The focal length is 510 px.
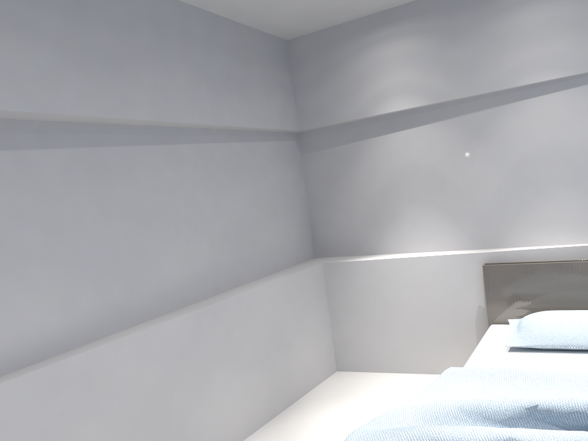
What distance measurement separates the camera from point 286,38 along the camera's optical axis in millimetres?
4176

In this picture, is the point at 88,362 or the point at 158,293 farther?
the point at 158,293

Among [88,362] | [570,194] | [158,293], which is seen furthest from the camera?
[570,194]

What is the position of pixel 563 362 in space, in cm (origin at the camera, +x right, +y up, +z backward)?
(141, -75, -268)

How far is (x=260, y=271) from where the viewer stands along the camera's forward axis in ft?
12.4

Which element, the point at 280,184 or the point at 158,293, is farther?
the point at 280,184

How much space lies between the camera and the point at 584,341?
2.75 metres

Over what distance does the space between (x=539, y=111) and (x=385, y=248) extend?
1.49 m

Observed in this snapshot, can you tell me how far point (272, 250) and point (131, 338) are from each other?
1.54m

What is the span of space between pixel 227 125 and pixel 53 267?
1491 mm

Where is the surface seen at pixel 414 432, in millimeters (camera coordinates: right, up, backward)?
(440, -770, -1852)

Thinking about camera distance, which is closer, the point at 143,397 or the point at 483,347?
the point at 143,397

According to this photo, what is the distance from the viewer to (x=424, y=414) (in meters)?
2.16

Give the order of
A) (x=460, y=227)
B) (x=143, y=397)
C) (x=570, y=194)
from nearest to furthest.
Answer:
(x=143, y=397), (x=570, y=194), (x=460, y=227)

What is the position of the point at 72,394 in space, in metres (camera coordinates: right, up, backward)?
(-1.00, -0.79, -2.31)

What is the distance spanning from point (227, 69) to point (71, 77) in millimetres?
1276

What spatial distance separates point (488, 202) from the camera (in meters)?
3.66

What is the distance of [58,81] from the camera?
233 centimetres

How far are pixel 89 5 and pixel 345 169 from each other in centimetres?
231

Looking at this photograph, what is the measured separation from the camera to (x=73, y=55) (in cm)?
241

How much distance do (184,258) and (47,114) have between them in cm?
117

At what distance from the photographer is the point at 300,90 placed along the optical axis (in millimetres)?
4219

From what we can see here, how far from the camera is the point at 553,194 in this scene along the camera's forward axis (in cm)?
343
